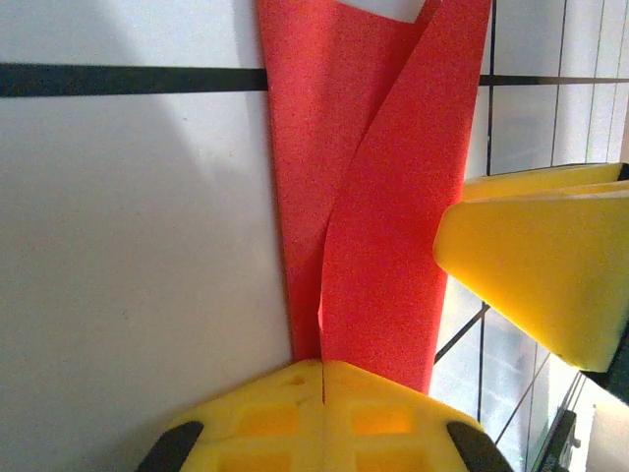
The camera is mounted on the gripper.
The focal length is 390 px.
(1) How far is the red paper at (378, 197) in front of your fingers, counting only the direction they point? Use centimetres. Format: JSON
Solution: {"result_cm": 2.0}
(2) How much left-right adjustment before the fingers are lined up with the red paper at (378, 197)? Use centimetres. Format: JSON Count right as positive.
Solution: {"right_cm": 1.4}
